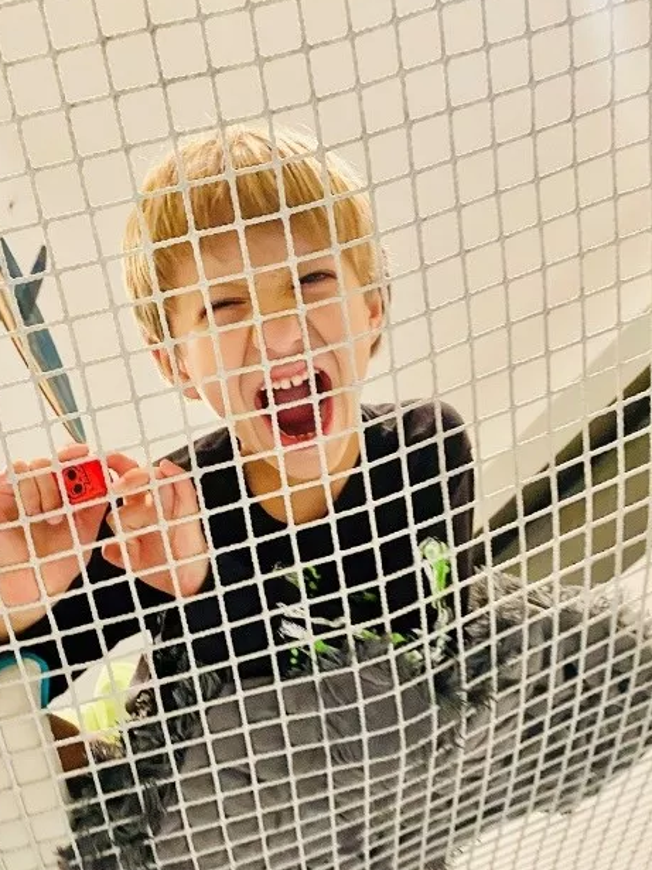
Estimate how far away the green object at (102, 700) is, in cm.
39.0
